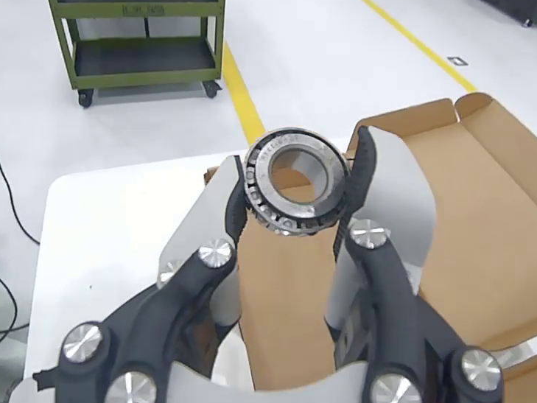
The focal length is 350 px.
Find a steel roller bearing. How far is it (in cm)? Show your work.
Pixel: (306, 152)
Opposite edges: (291, 234), (299, 129)
Size in the image = √((299 - 291)² + (234 - 129)²) = 105 px
Real size ≈ 3.6 cm
Depth = focal length · real size / size in the image = 350 · 3.6 / 105 = 12.0 cm
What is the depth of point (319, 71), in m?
1.98
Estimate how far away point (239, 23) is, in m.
2.27
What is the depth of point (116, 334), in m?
0.07
